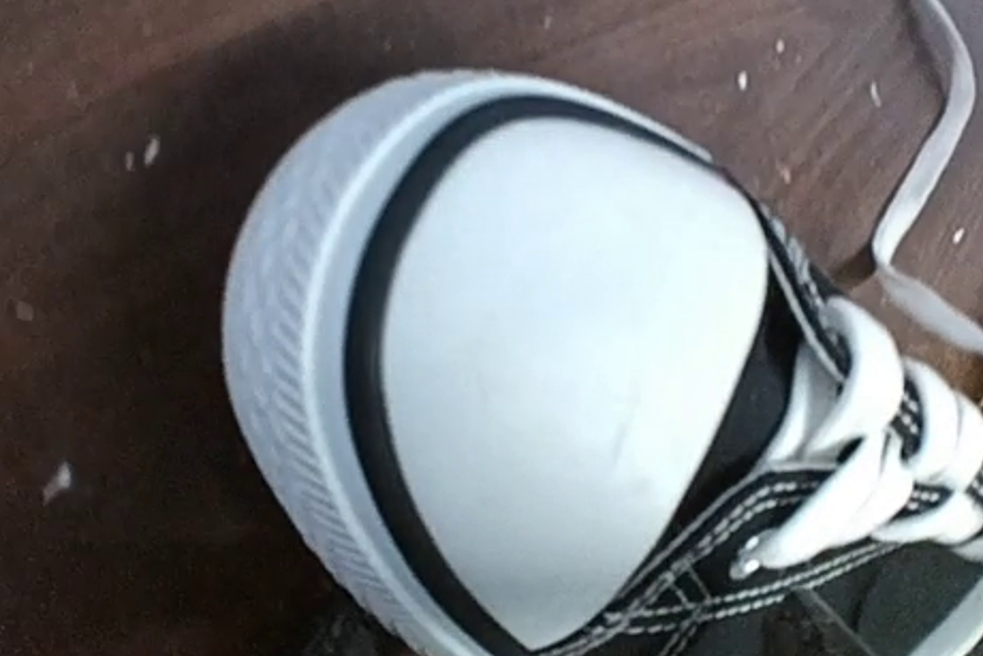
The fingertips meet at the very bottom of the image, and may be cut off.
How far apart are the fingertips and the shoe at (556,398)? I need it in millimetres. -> 42
